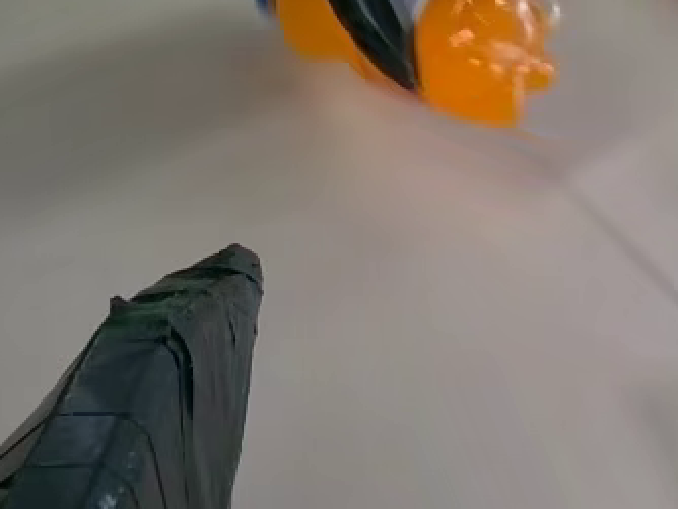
1. Say how far the point at <218, 441> is from the point at <492, 254>. (Unit: inches)
It's about 9.9 inches.
2. the depth at the point at <492, 254>? (Unit: inches)
The point at <492, 254> sits about 12.7 inches away.
3. Find the distance between the bottle at <443, 33> and the camera. (Unit: inches)
I'd say 11.6 inches.
4. Answer this for the image: the point at <218, 441> closer to the camera than the point at <494, 169>?
yes
5. How far back from the lens is the point at <484, 108>? (Unit: inches)
Close to 12.0 inches.
